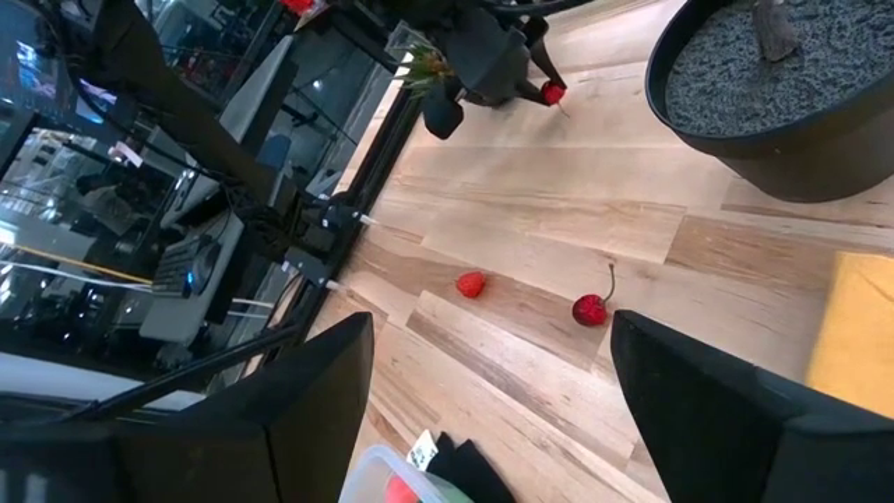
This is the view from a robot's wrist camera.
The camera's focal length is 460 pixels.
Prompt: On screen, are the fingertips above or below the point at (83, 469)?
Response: above

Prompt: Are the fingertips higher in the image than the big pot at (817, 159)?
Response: no

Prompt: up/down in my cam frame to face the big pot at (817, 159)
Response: up

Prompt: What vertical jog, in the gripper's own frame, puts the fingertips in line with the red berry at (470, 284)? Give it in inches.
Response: down by 4.6 in

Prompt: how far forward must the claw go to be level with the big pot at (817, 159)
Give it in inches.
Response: 4.4 in

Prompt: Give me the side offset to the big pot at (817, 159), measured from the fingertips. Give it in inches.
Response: right by 6.1 in

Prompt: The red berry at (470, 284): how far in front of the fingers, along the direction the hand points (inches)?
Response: 11.2 in

